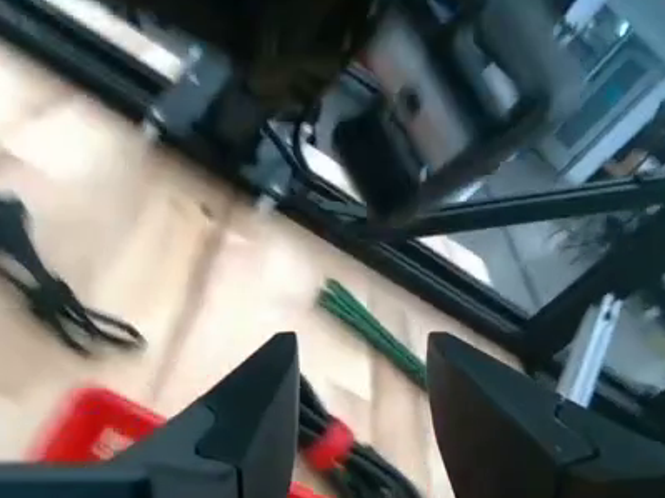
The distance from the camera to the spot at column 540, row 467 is 2.5 inches.
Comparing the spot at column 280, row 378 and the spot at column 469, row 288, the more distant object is the spot at column 469, row 288.
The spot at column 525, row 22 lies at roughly 3.8 inches from the camera.
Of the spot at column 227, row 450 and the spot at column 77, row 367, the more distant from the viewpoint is the spot at column 77, row 367.
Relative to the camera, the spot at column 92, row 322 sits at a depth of 10.3 inches.
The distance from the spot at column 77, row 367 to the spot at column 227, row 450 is 8.5 inches.
